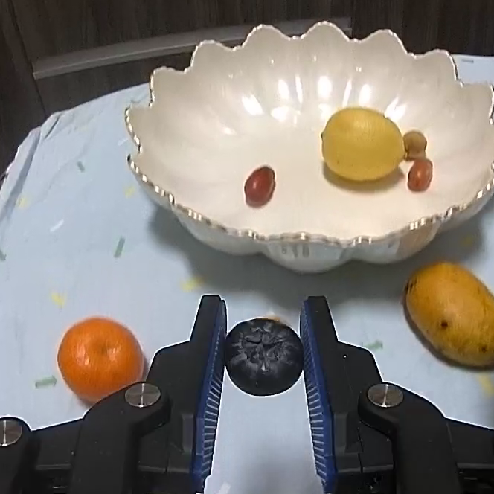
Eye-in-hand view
To place the blueberry at the bumpy lemon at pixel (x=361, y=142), which direction across the image would it travel, left or right? right
Quick one: in the image, is the shiny white bowl at pixel (x=249, y=105) down or up from the blueberry? up
Thinking about the blueberry, would the shiny white bowl at pixel (x=249, y=105) need to go farther away from the camera or closer to the camera to end up in the same spot? closer
Which direction, right or left, gets the shiny white bowl at pixel (x=249, y=105) over to the bumpy lemon? right
Would a finger opening of 8 cm be wide enough for the bumpy lemon? (yes/no) yes
For the bumpy lemon to reach the blueberry, which depth direction relative to the camera is needed: farther or closer? closer
Vertical direction only, in the image: which way is the bumpy lemon from the blueberry, up or down? up
